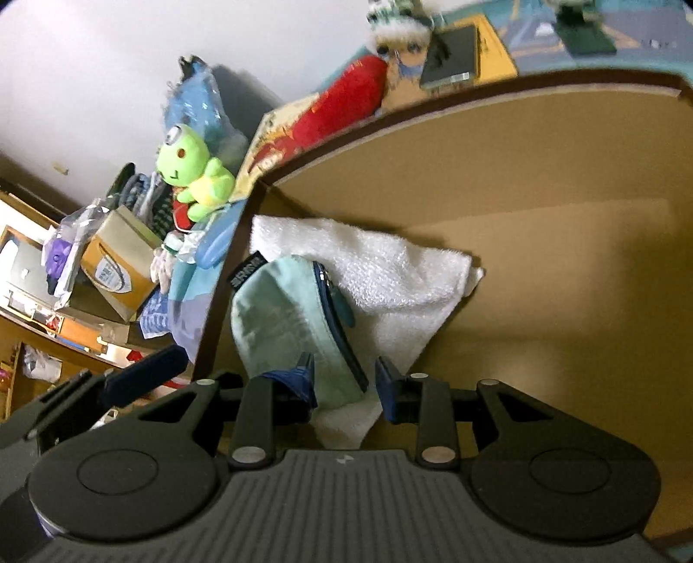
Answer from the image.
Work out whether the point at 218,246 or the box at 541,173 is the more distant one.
the point at 218,246
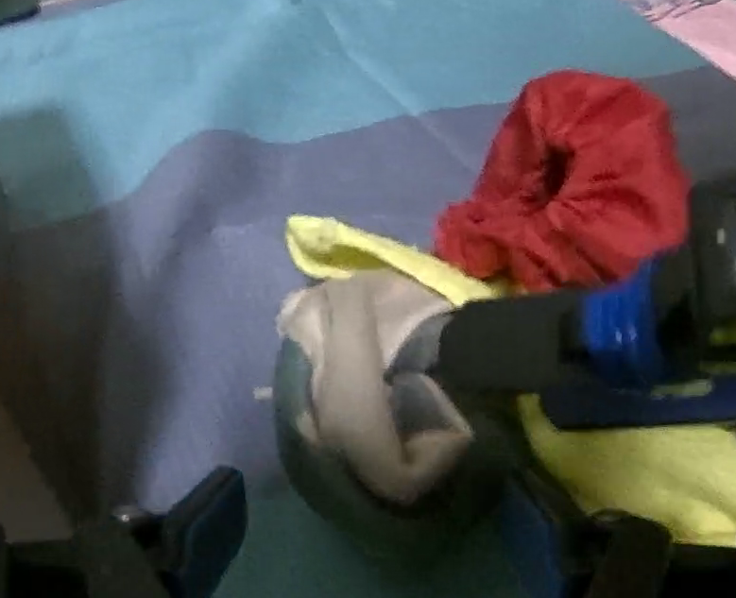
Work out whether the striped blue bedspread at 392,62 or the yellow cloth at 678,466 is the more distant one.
the striped blue bedspread
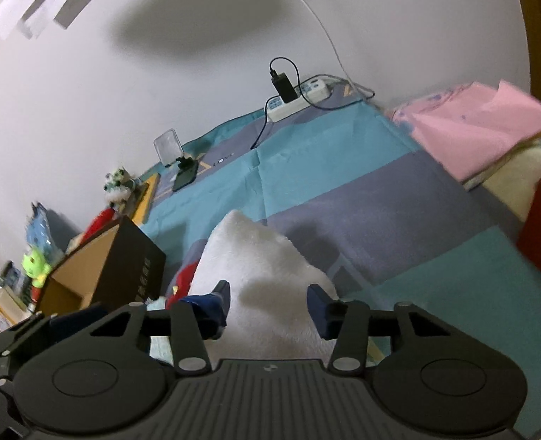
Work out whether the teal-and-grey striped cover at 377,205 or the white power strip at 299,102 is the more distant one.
the white power strip
